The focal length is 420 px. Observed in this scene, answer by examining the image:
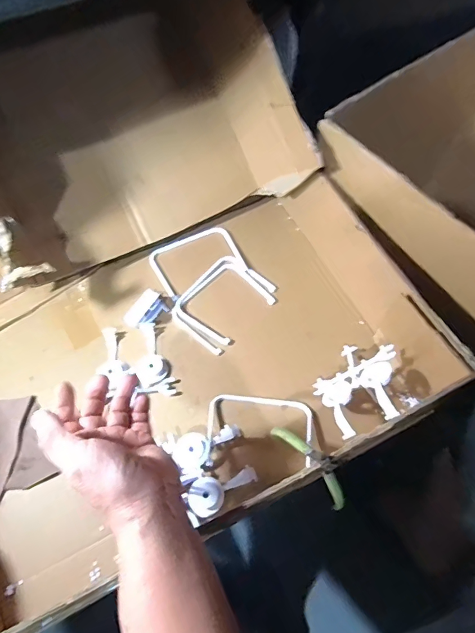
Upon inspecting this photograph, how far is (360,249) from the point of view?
0.573 m

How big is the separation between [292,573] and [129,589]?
558 millimetres

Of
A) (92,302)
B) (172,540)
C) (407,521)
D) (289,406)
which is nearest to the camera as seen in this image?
(172,540)

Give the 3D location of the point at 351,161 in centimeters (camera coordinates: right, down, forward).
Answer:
(15.3, -20.8, 56.5)

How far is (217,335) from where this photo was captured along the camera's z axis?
61.6 centimetres

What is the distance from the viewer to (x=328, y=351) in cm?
61.8

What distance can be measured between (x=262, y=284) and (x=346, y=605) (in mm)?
561

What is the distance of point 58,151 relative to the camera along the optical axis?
633 mm

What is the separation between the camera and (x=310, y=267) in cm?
67.3

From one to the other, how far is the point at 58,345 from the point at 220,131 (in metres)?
0.417

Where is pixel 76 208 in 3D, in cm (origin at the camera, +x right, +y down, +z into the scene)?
(-23.7, -15.9, 62.2)

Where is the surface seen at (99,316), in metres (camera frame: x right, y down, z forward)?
(-0.207, 0.000, 0.634)

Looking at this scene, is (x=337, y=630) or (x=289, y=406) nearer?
(x=289, y=406)

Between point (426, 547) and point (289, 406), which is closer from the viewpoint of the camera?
point (289, 406)

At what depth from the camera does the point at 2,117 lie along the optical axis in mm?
584

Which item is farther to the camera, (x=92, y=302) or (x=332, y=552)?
(x=332, y=552)

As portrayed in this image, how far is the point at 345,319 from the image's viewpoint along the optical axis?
2.095ft

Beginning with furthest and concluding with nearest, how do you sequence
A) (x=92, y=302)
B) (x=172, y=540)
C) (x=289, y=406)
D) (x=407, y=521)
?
1. (x=407, y=521)
2. (x=92, y=302)
3. (x=289, y=406)
4. (x=172, y=540)

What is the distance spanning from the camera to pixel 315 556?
0.754 m

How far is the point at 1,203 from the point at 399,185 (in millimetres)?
509

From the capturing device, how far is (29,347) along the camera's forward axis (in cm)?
60.8

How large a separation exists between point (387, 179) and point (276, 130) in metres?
0.177

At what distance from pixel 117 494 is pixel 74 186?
0.491 m
